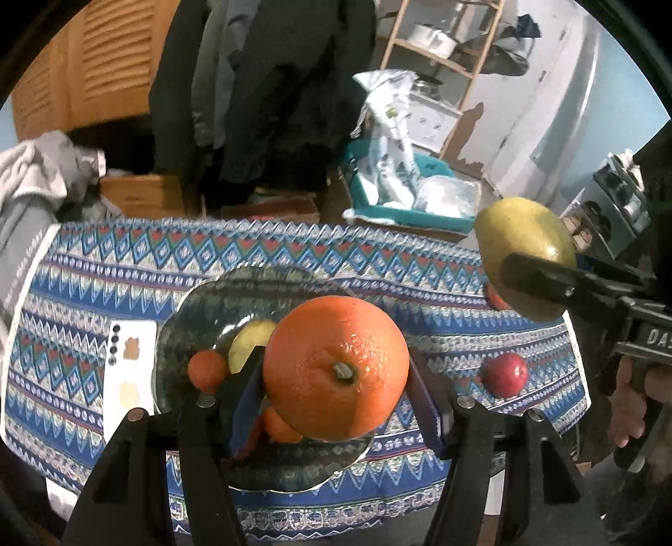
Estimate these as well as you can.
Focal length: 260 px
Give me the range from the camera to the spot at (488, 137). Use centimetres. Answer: 139.3 cm.
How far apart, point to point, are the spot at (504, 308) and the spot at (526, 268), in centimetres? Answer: 39.8 cm.
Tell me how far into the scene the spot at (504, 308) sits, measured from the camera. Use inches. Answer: 16.4 in.
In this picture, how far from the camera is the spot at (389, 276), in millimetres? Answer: 373 mm.
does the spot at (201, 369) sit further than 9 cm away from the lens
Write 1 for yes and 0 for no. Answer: 1
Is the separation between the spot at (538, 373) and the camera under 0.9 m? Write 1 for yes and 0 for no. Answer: 1
